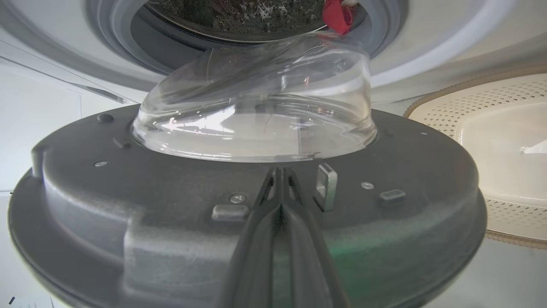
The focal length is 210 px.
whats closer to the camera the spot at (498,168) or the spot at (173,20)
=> The spot at (173,20).
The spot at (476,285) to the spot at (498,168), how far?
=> 22.7 centimetres.
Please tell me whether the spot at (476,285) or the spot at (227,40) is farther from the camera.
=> The spot at (476,285).
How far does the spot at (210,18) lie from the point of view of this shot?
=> 30.1 centimetres.
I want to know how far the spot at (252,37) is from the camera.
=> 34.7 centimetres.
